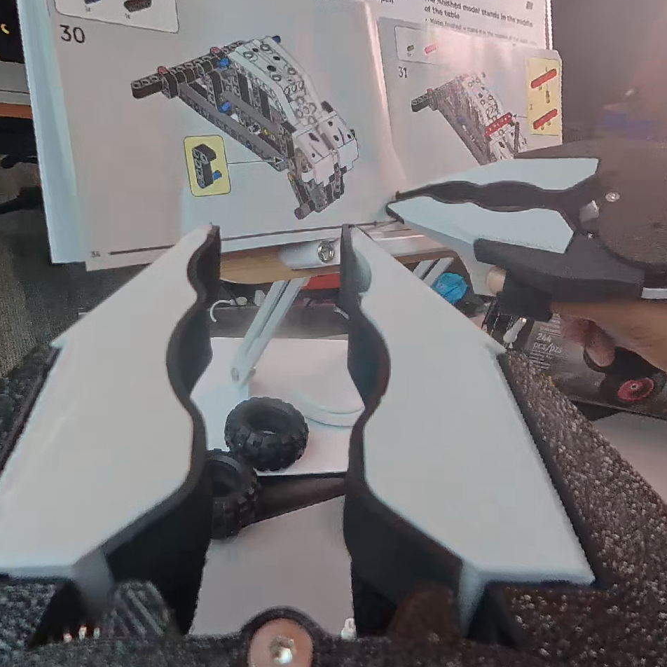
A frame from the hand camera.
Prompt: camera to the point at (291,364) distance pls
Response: 48.2 centimeters

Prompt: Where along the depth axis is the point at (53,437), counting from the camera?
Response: 7.6 centimeters

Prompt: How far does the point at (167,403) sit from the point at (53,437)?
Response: 1.6 centimeters

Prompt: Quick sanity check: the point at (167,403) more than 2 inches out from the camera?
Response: yes

